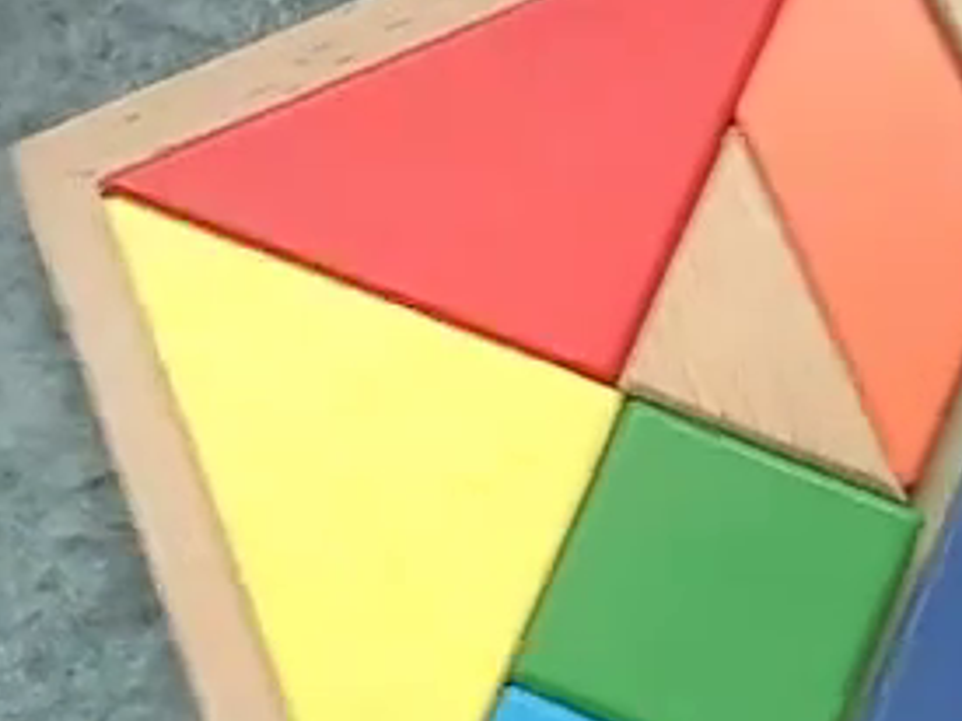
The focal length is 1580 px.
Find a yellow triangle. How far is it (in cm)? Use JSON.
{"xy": [351, 481], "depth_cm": 18.0}
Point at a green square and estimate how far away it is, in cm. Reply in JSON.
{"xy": [725, 596], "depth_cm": 17.2}
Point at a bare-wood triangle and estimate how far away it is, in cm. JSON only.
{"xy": [760, 323], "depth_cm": 18.0}
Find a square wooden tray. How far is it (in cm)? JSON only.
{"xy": [487, 1], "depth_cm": 19.2}
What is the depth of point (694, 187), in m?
0.183
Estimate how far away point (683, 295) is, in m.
0.182
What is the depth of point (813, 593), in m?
0.171
